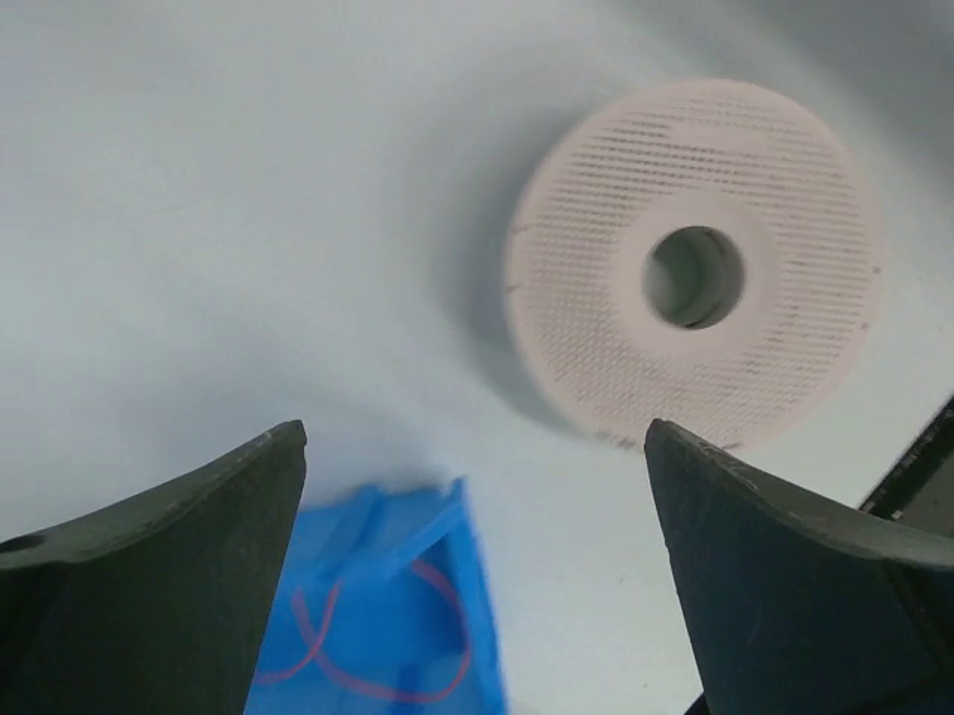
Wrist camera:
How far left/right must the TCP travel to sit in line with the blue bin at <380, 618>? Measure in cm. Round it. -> Left 7 cm.
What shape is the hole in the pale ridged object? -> Round
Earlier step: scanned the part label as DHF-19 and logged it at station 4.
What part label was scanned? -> DHF-19
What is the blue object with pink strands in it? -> It looks like an open blue bin or tray.
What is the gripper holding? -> The gripper isn't holding anything; its jaws are open and empty.
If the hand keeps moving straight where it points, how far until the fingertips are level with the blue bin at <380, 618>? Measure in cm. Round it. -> About 4 cm.
